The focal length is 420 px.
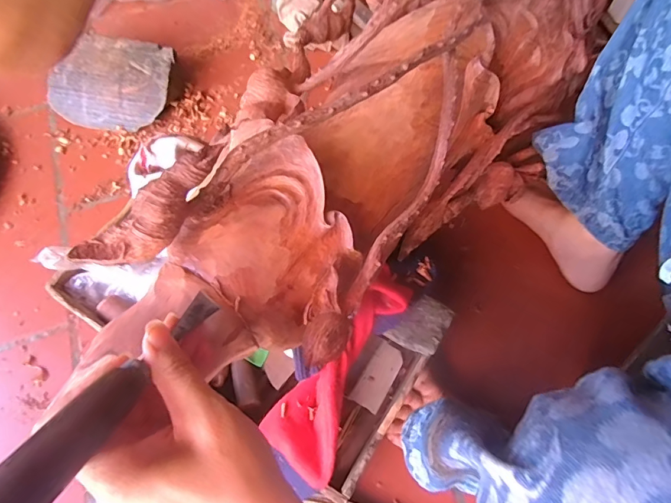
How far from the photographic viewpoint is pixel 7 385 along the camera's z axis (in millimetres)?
532

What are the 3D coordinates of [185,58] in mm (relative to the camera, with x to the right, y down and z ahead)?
(-262, -338, 737)

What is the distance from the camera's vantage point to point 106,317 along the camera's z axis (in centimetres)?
46.5

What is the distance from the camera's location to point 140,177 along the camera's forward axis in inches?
17.79

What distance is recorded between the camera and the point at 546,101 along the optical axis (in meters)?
0.51

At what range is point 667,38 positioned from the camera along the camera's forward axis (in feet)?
1.20

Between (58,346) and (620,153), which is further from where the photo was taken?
(58,346)

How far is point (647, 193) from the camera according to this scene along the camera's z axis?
452mm

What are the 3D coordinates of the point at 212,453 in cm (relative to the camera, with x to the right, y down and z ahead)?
(-5.6, 9.2, 19.3)

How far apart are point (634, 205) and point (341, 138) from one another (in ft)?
1.15

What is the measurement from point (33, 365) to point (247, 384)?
296 millimetres

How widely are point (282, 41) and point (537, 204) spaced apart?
51.7cm

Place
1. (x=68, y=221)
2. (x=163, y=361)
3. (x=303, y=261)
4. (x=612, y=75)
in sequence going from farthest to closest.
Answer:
(x=68, y=221) > (x=612, y=75) > (x=303, y=261) > (x=163, y=361)

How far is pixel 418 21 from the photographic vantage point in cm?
41.4

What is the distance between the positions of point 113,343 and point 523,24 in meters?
0.50

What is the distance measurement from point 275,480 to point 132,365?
90 mm

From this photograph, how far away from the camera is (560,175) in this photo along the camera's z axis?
1.596 ft

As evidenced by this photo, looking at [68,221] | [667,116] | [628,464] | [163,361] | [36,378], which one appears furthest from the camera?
[68,221]

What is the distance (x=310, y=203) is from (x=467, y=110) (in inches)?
8.68

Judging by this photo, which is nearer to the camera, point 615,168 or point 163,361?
point 163,361

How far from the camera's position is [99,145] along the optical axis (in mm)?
672

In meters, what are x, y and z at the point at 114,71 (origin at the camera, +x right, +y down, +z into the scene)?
(-0.343, -0.280, 0.656)

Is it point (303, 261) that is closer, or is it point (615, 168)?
point (303, 261)
